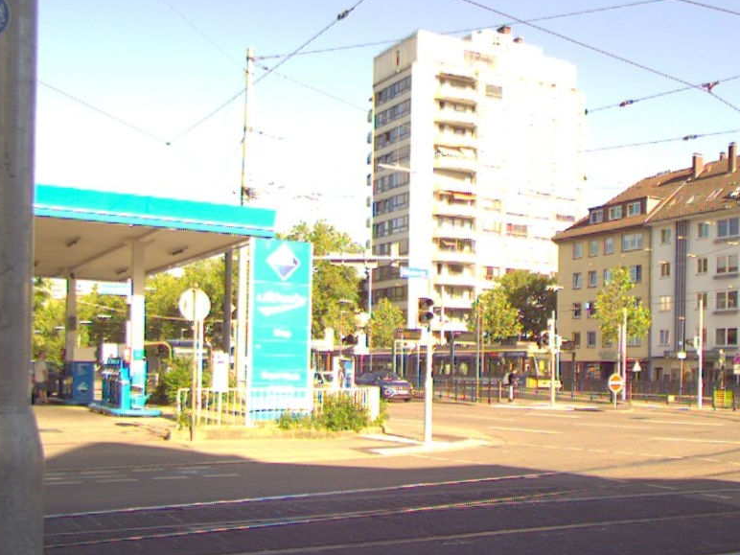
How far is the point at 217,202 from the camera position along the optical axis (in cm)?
2394

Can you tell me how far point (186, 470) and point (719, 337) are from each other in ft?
223

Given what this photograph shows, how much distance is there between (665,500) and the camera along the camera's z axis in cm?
948

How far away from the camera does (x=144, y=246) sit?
29459 millimetres

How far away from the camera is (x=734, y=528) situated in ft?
25.5

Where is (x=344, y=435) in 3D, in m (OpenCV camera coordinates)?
(-0.50, 2.99, 18.29)

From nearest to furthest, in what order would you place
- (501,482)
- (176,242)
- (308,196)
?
(501,482) < (176,242) < (308,196)

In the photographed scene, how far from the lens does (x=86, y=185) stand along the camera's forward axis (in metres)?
22.5

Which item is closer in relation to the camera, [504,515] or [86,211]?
[504,515]

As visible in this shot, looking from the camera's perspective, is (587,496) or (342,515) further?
(587,496)

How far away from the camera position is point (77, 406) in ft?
83.9

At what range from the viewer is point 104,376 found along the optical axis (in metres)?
26.9

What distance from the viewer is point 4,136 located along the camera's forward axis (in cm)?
181

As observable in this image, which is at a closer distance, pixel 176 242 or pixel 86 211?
pixel 86 211

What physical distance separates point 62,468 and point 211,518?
5.66 meters

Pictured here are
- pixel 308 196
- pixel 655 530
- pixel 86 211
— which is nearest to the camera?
pixel 655 530

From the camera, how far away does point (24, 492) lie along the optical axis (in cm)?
995

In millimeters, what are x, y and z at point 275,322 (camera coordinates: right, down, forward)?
(-1977, 947, 19999)

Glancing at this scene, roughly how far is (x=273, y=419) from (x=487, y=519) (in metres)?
11.0

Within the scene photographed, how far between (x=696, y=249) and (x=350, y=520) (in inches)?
2894

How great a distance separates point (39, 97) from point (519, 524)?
22.4 ft

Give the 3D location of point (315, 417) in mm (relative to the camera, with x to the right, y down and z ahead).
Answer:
(-1109, 2775, 19249)

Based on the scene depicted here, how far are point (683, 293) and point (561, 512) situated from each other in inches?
2868
